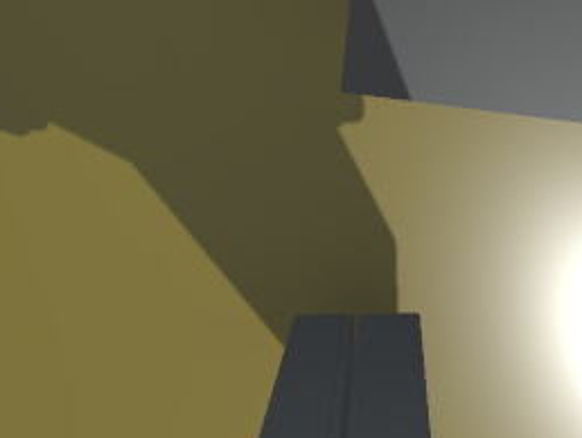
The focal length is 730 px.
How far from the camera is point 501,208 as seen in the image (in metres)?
0.108

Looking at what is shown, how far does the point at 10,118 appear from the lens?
0.111m

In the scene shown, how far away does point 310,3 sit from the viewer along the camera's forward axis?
9.5 cm

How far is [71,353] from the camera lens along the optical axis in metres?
0.136

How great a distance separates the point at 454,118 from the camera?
0.332 ft
